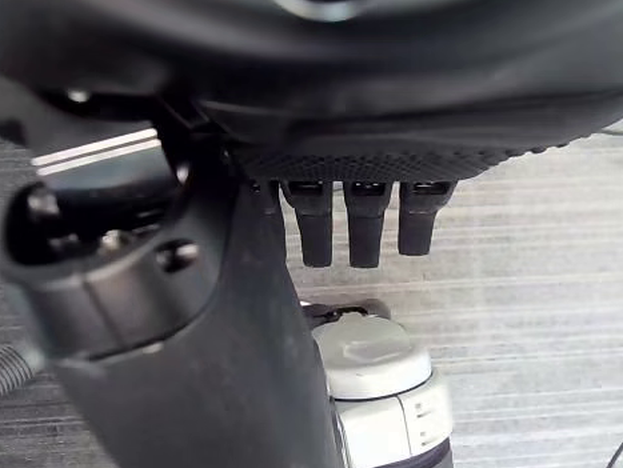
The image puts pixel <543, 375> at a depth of 58.8 cm.
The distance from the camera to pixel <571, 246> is 60.0 cm.
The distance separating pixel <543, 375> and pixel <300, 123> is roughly 67.7 cm.
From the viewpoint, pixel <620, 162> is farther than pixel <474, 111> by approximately 54.5 cm.
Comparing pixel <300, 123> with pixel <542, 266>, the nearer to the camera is pixel <300, 123>.
